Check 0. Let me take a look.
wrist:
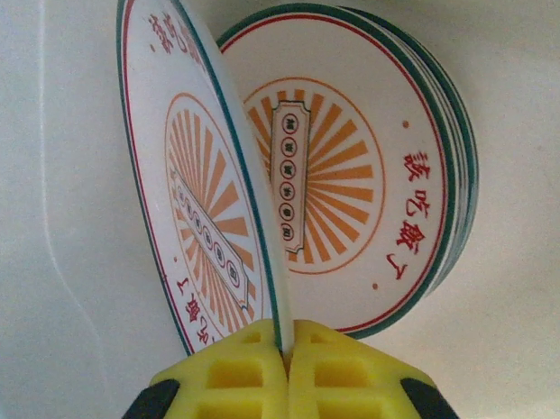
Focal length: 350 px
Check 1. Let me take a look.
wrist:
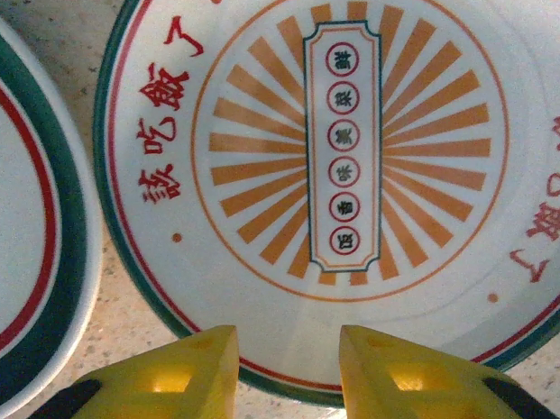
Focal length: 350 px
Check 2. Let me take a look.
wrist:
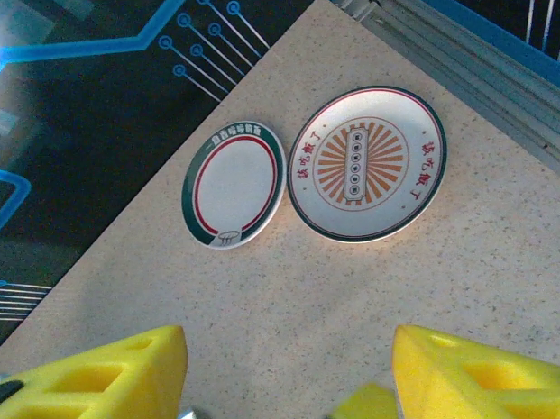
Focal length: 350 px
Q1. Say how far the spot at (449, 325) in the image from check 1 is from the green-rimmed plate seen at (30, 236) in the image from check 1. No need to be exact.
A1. Approx. 164 millimetres.

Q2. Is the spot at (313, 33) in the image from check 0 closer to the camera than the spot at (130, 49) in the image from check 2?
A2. Yes.

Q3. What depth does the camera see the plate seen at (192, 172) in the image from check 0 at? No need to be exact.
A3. Approx. 146 millimetres.

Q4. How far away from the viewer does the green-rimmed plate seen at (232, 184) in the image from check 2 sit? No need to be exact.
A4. Approx. 496 millimetres.

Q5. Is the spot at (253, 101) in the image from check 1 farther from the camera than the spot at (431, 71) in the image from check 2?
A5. No.

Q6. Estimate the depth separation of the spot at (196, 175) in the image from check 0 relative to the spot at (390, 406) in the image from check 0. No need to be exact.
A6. Approx. 88 millimetres.

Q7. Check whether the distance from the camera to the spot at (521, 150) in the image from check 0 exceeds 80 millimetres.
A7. Yes.

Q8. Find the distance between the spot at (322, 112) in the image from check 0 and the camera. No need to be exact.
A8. Approx. 177 millimetres.

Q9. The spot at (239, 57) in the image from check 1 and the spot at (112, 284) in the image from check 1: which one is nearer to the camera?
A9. The spot at (239, 57) in the image from check 1.

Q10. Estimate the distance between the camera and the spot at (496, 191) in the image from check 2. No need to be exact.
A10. Approx. 322 millimetres.

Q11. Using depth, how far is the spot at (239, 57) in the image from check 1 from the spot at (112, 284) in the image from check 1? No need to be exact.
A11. Approx. 101 millimetres.

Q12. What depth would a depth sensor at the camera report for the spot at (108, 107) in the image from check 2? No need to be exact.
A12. Approx. 485 millimetres.

